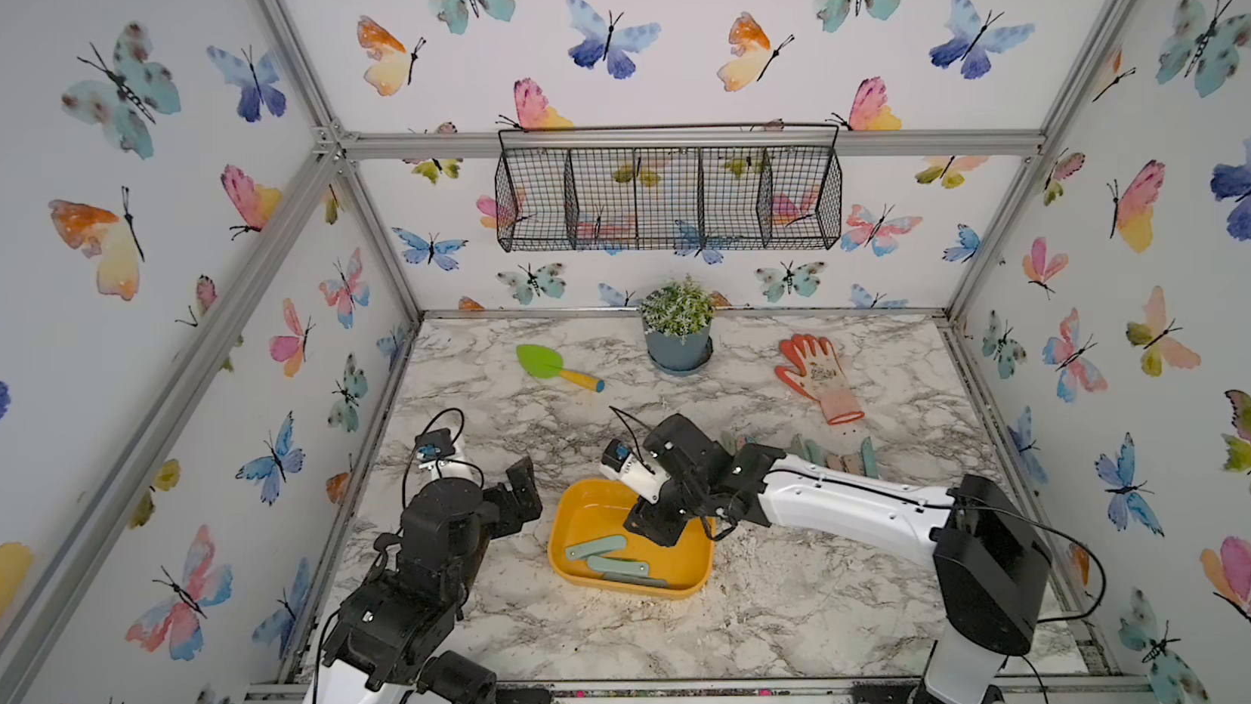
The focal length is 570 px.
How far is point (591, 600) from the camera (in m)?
0.857
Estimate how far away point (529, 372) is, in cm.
113.2
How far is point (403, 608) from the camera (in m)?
0.493
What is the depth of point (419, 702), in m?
0.630
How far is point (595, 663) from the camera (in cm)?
80.4
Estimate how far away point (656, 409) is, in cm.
107.8
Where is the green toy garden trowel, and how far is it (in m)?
(538, 359), 1.158 m
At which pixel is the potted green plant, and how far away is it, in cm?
(680, 314), 101.4 cm
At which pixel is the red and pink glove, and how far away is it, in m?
(824, 380), 1.103 m
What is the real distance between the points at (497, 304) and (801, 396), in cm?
68.3
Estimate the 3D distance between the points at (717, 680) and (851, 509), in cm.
40.4
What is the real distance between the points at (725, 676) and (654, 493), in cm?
28.7
